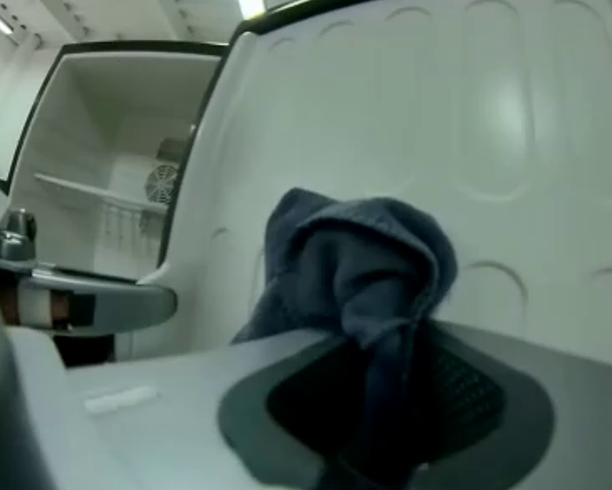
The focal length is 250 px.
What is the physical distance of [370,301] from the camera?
9.6cm

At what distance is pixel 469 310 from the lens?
0.343ft

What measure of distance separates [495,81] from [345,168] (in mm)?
106

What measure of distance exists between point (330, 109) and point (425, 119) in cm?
6.8

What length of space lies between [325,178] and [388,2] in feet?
0.508

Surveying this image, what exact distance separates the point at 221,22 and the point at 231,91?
9.759ft

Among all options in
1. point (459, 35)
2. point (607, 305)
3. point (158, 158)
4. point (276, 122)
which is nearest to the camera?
point (607, 305)

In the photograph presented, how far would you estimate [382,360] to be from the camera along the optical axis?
94 mm

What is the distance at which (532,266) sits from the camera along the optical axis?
3.41 inches

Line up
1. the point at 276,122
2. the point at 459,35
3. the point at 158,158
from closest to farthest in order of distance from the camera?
the point at 459,35
the point at 276,122
the point at 158,158

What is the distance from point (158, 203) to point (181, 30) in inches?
119.54

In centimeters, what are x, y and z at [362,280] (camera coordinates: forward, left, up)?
(9.8, -2.1, -1.4)

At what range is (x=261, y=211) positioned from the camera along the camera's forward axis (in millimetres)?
181

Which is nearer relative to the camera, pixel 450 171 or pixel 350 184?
pixel 450 171

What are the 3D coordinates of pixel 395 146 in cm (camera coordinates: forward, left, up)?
(12.9, -4.9, 5.6)

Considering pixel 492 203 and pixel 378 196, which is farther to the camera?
pixel 378 196

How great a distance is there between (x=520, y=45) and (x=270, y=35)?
0.223 metres

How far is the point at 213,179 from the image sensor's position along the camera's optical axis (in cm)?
21.2

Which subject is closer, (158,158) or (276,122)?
(276,122)

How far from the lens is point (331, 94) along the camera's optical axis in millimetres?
157

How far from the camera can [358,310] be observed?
0.320 feet

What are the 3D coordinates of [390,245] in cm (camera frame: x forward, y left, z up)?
(9.4, -3.2, -0.1)

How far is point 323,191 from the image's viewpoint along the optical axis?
15.4cm
